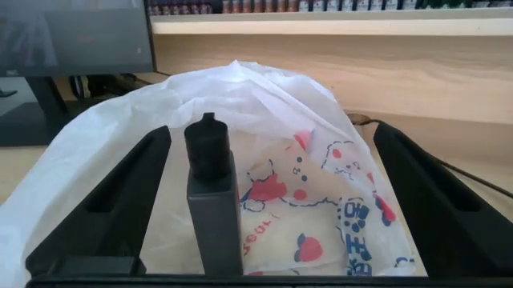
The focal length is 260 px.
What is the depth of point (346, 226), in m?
0.249
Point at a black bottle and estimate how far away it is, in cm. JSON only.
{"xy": [212, 193], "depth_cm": 17.6}
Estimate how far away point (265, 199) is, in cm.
31.3
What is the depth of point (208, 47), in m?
0.504
